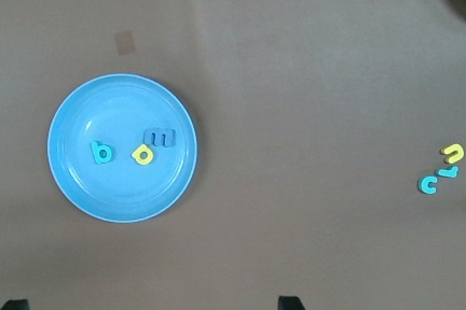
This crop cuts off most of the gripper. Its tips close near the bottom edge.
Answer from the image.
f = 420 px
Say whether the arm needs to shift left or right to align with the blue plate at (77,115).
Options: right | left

left

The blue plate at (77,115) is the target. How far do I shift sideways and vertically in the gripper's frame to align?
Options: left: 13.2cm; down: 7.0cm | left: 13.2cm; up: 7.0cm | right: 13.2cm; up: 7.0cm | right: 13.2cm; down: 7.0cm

left: 13.2cm; up: 7.0cm

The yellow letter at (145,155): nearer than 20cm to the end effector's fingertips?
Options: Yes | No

No

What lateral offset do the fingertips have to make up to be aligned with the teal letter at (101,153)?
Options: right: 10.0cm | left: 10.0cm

left: 10.0cm

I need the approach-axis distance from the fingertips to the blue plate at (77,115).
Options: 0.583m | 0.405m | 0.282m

0.405m

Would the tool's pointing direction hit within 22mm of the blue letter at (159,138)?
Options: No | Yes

No

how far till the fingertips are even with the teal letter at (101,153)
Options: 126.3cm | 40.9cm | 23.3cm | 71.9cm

40.9cm

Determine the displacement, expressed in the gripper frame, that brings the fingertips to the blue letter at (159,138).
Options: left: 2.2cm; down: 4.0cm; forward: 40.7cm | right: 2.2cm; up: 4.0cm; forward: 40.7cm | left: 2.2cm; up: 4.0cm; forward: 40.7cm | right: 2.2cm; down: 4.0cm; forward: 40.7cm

left: 2.2cm; up: 4.0cm; forward: 40.7cm

